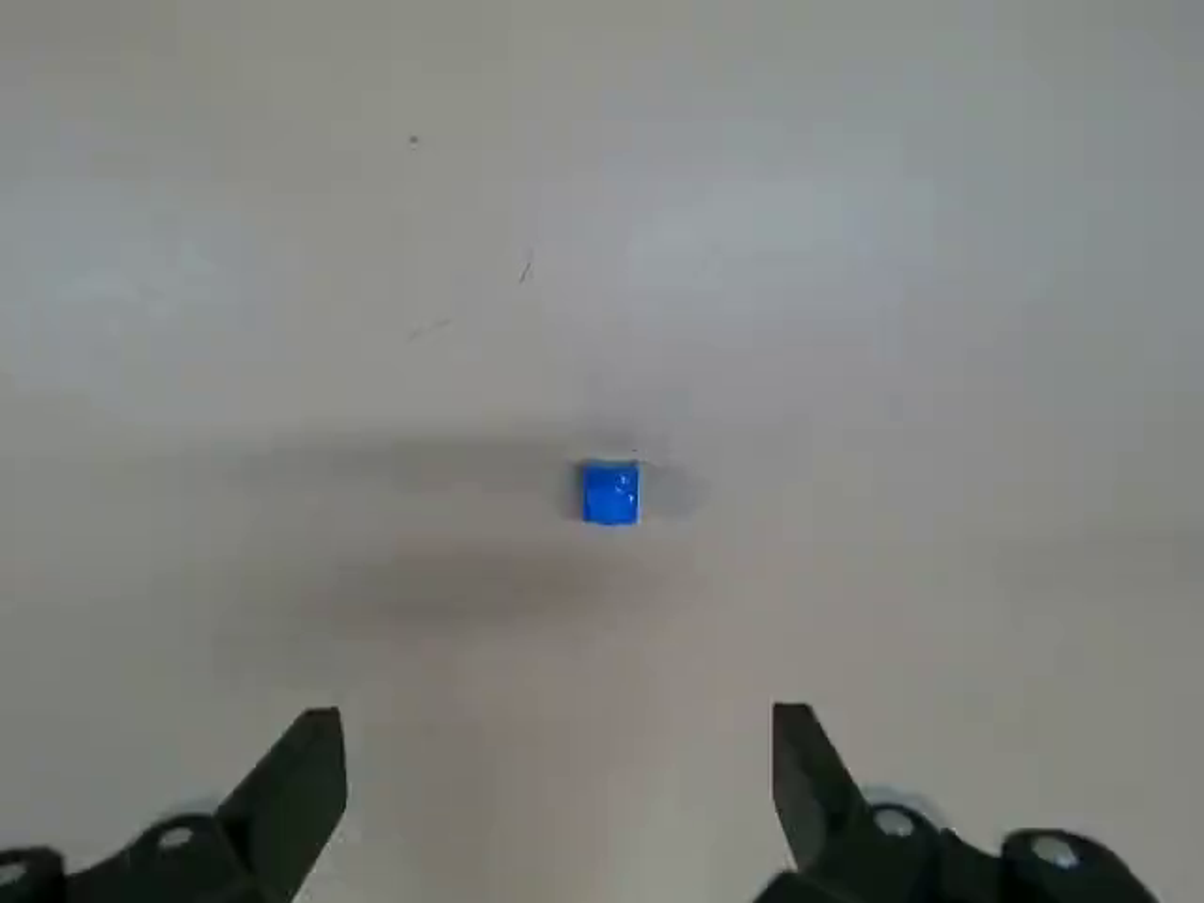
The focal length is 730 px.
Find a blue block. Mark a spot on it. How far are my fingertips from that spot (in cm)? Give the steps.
Where the fingertips would meet: pixel (564, 709), depth ≈ 15.6 cm
Blue block: pixel (608, 480), depth ≈ 41.6 cm
Ahead = object depth - fingertip depth = 41.6 - 15.6 = 26.0 cm
Right of the fingertips ≈ 1.1 cm
Down from the fingertips ≈ -4.0 cm
Total distance = √(ahead² + right² + down²) = √(26.0² + 1.1² + (-4.0)²) = 26.3 cm
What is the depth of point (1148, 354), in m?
0.430
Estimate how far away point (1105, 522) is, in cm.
44.5
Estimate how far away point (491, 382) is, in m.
0.437
